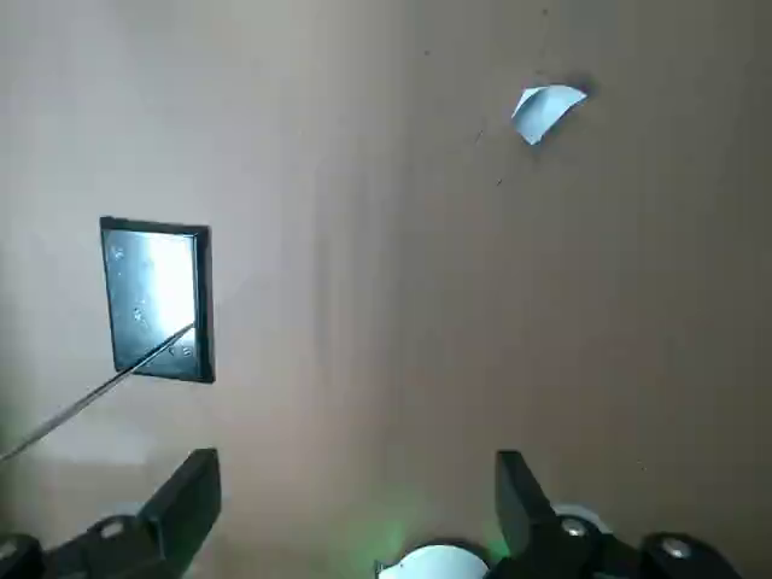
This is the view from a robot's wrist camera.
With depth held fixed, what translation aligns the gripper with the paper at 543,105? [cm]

right 17.0 / up 20.9

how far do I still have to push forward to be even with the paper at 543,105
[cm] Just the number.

35.6

